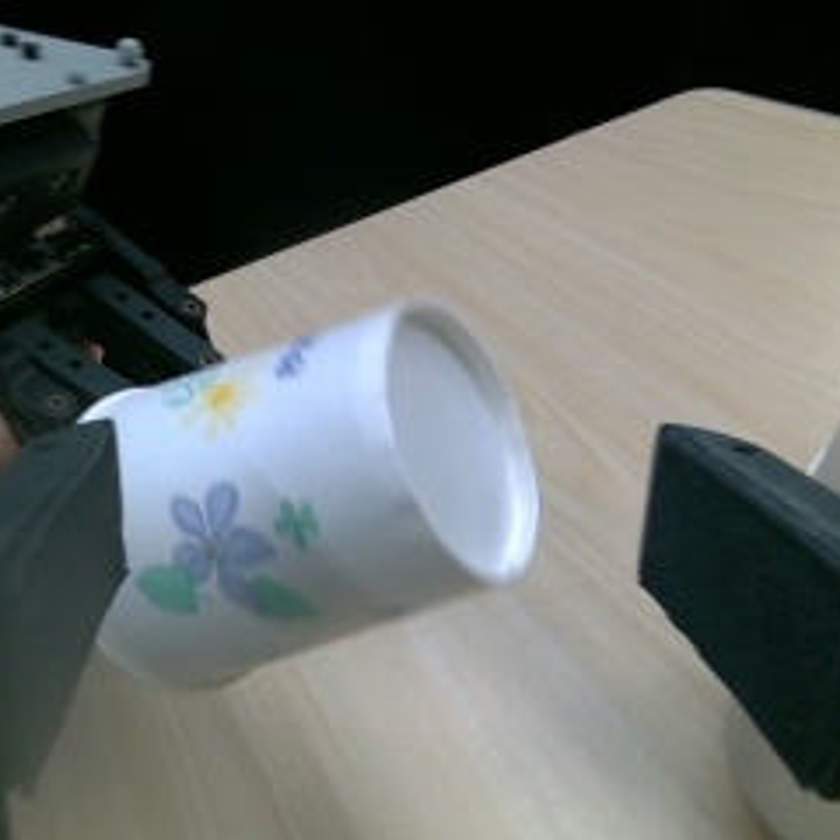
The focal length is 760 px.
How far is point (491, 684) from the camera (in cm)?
25.7
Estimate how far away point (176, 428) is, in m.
0.15
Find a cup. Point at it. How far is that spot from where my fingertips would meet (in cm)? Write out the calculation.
Where the fingertips would meet: at (373, 463), depth ~ 11.2 cm
Cup: at (327, 481), depth ~ 13.2 cm
Ahead = object depth - fingertip depth = 13.2 - 11.2 = 2.0 cm
Right of the fingertips ~ -0.6 cm
Down from the fingertips ~ 0.4 cm
Total distance = sqrt(ahead**2 + right**2 + down**2) = sqrt(2.0**2 + (-0.6)**2 + 0.4**2) = 2.1 cm
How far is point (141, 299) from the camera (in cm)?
22.5
